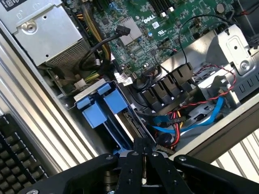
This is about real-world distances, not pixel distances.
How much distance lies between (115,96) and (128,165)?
0.122m

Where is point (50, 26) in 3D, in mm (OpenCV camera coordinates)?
(-90, -83, 180)

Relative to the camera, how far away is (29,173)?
1.052ft

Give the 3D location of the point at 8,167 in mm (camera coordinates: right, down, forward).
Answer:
(-241, 137, 314)

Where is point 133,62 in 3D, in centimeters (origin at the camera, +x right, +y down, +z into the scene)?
(0.8, -7.8, 34.4)

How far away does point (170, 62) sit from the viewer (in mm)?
363

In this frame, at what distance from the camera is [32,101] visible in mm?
344

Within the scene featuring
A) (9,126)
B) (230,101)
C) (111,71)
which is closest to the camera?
(230,101)

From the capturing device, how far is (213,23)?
0.356 meters

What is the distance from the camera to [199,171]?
0.303ft

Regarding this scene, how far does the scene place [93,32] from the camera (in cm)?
25.1

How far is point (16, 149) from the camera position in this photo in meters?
0.313

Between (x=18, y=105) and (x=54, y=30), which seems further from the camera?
(x=18, y=105)

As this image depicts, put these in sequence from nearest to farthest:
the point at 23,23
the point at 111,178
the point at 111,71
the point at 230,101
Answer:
the point at 111,178, the point at 23,23, the point at 230,101, the point at 111,71

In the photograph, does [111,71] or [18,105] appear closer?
[111,71]

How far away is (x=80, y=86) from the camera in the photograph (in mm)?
251

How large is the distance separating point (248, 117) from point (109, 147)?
206mm

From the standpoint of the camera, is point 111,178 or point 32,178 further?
point 32,178

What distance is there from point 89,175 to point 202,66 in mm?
347

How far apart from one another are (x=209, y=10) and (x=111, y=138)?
350 mm

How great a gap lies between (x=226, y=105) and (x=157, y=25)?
0.710ft

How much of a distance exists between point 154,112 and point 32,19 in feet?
0.700

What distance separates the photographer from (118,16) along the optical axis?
33.1 cm
